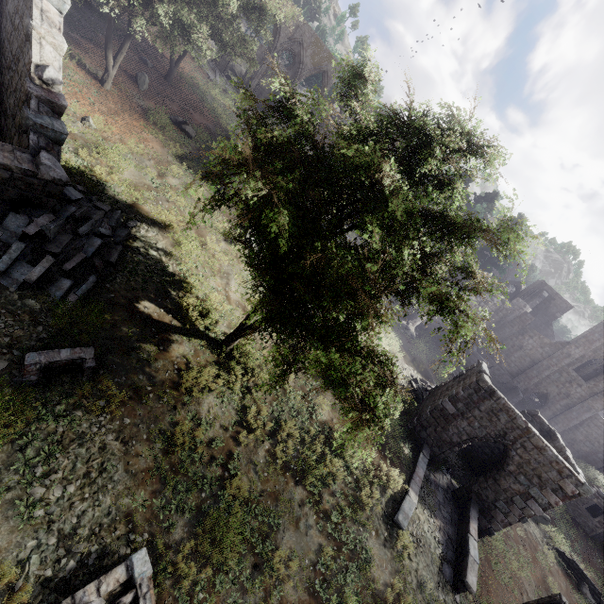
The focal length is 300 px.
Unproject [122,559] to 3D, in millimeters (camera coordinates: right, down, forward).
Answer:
(-3595, 5143, 6039)

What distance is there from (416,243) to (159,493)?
890 cm

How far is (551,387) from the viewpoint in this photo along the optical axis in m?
29.6

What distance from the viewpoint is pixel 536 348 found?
30.2 m

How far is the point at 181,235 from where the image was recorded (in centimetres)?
1361

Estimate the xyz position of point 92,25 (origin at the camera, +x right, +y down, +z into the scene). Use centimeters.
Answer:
(-1258, -1661, 1817)

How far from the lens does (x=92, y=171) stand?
1230cm

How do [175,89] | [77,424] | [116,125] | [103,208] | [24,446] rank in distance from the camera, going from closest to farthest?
1. [24,446]
2. [77,424]
3. [103,208]
4. [116,125]
5. [175,89]

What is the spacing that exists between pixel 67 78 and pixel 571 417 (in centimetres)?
4495

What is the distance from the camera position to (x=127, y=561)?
224 inches

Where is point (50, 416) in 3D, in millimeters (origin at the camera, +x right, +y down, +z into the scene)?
(-5573, 2541, 6691)

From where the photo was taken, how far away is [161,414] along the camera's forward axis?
827 cm

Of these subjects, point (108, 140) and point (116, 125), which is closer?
point (108, 140)

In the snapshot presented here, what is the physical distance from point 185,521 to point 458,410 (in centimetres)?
1340

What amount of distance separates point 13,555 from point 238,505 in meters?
4.58

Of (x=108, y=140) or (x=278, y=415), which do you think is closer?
(x=278, y=415)

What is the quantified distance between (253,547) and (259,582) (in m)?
0.73

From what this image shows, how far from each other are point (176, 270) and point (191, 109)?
16638 millimetres

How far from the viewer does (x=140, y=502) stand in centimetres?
677

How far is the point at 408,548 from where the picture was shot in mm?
10430

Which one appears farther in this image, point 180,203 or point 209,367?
point 180,203

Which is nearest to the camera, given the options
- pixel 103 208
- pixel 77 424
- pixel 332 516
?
pixel 77 424

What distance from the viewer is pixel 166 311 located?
1041 cm
